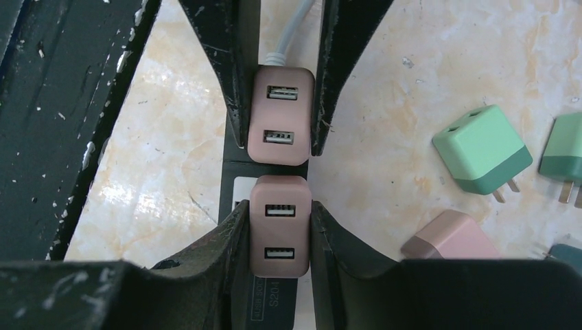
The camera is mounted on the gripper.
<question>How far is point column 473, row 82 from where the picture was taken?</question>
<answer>That's 20.7cm.</answer>
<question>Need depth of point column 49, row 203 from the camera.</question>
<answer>It's about 18.7cm away.</answer>
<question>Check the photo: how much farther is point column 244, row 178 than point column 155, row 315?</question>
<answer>Roughly 11.3cm.</answer>
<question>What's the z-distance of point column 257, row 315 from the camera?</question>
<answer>Approximately 17.1cm.</answer>
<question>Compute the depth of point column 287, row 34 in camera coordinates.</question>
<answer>Depth: 19.3cm.</answer>
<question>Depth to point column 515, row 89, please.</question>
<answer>21.0cm.</answer>
